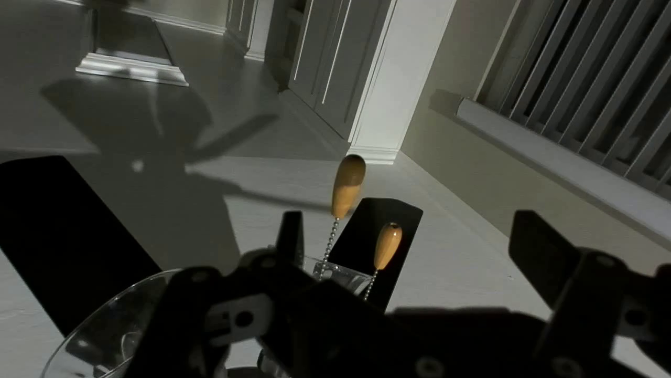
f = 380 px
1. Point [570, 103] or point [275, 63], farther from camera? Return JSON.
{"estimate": "point [275, 63]"}
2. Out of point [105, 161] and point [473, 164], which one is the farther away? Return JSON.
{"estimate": "point [473, 164]"}
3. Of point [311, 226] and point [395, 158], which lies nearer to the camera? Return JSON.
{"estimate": "point [311, 226]"}
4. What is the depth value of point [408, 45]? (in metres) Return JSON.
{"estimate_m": 1.72}
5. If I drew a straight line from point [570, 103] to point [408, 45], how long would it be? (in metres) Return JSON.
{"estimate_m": 0.70}
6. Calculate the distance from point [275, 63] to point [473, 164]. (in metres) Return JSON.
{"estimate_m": 2.01}
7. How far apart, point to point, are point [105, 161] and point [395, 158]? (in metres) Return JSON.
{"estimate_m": 1.28}
